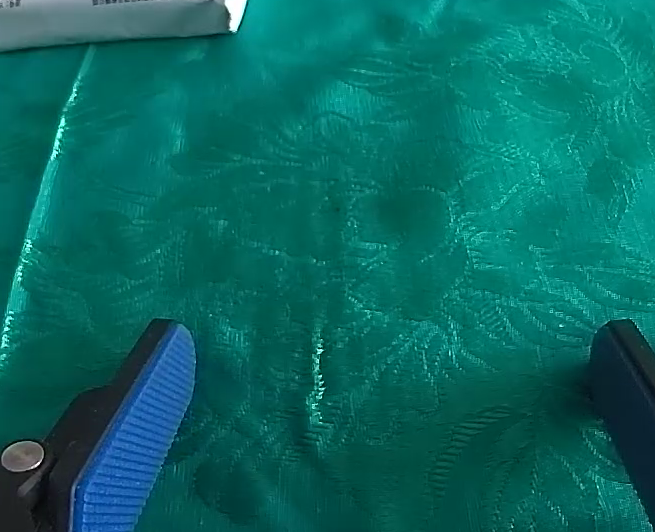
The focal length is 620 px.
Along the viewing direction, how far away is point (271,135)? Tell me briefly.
152 millimeters, roughly.
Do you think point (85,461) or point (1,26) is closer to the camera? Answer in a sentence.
Point (85,461) sits closer.
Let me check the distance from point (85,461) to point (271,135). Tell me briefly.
Estimated: 98 millimeters.
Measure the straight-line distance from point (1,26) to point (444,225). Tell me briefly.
158 millimeters or so.
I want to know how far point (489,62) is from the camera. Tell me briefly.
Approximately 159 millimeters.
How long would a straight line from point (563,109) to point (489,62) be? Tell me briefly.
About 26 millimeters.
